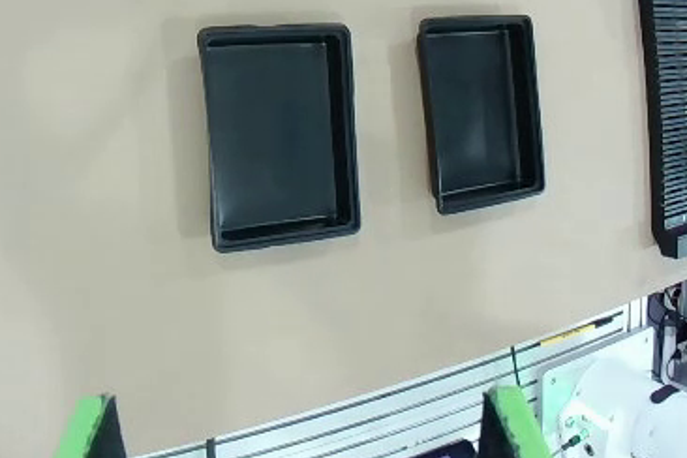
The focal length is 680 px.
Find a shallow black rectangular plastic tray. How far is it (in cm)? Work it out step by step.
Location: (276, 81)
Edges: (273, 27), (286, 243)
Span in the image = √((286 - 273)² + (243 - 27)²) = 216 px
True span ≈ 18.9 cm
Distance = focal length × true span / span in the image = 680 × 18.9 / 216 = 59.5 cm
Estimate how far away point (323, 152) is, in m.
0.626
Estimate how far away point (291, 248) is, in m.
0.629
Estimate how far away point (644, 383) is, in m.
0.888
